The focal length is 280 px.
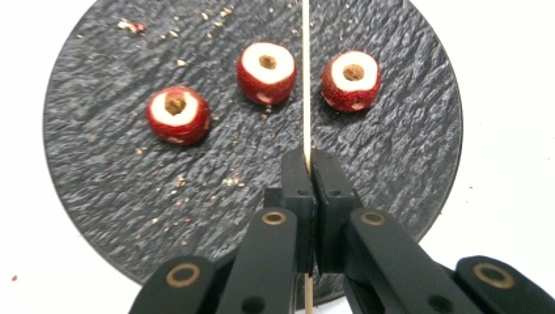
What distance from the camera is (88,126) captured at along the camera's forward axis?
0.137 meters

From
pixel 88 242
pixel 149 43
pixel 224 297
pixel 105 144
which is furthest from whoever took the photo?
pixel 149 43

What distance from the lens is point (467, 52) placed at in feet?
0.610

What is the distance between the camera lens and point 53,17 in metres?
0.178

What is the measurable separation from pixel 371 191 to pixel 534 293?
0.088m

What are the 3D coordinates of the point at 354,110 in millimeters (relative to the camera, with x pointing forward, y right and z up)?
(149, 41, 24)

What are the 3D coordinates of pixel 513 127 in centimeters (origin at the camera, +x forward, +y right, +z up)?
(17.0, 14.4, 1.8)

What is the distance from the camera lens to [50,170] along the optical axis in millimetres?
125

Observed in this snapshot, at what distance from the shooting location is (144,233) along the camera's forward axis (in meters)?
0.123

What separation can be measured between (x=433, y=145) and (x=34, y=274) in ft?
0.667

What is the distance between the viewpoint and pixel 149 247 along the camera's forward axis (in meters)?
0.121

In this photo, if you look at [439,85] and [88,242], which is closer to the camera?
[88,242]

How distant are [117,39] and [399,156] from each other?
0.164 metres

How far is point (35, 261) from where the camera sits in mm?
135

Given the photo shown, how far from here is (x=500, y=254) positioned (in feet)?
0.480

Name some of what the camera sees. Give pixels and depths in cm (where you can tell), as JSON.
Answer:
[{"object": "thin wooden skewer", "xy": [305, 64]}, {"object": "round black slate plate", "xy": [98, 170], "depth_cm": 13.1}]

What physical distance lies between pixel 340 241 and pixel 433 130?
0.101m

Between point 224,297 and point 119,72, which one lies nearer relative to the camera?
point 224,297
